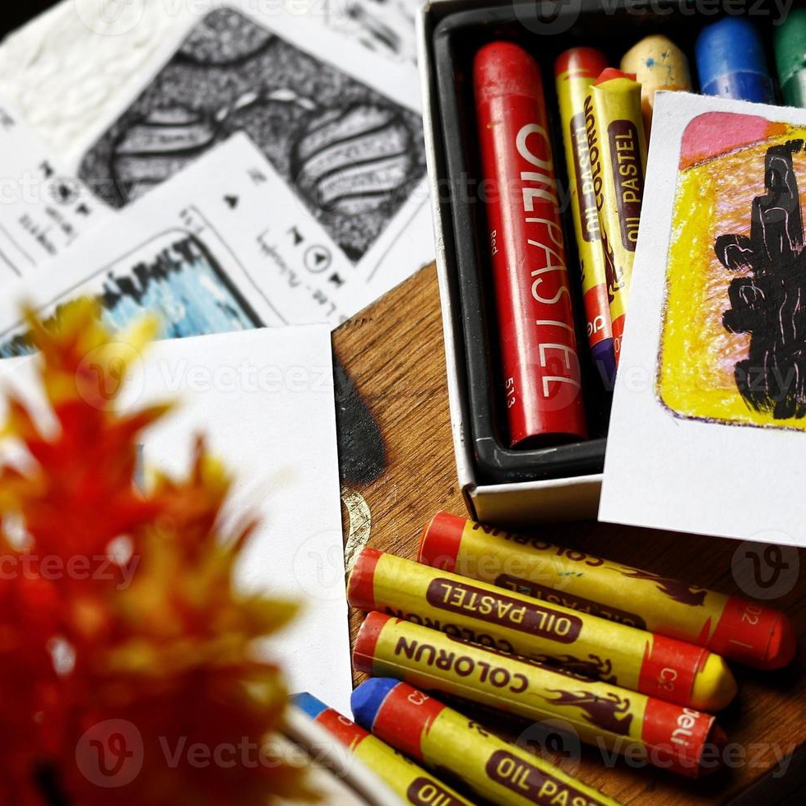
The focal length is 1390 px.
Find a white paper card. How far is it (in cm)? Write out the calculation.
Position in the image: (258, 455)
Edges: (5, 360), (345, 601)
Size in the image = √((345 − 5)² + (601 − 360)²) = 417 px
Physical size ≈ 7.7 cm
Distance = focal length × physical size / size in the image = 1390 × 7.7 / 417 = 25.7 cm
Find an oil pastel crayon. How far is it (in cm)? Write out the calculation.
Position in the image: (529, 252)
Edges: (502, 42), (548, 443)
Size in the image = √((548 − 502)² + (443 − 42)²) = 404 px
Physical size ≈ 6.8 cm
Distance = focal length × physical size / size in the image = 1390 × 6.8 / 404 = 23.4 cm
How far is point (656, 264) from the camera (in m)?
0.228
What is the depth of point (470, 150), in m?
0.243
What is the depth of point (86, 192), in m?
0.319
